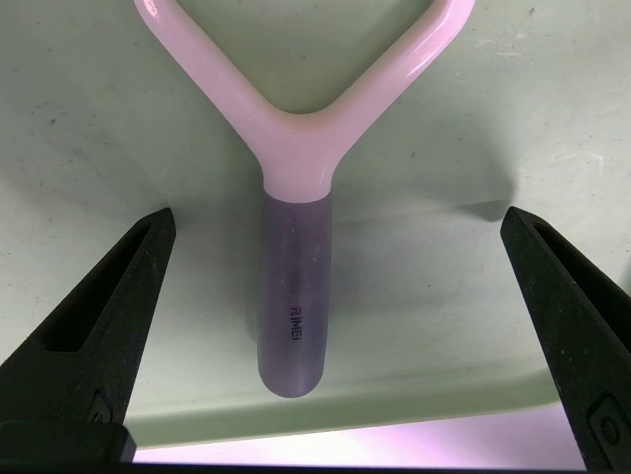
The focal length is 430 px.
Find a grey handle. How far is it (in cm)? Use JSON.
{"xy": [295, 297], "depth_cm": 12.0}
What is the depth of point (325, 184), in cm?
10.4
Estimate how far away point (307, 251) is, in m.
0.11
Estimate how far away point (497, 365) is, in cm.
17.8
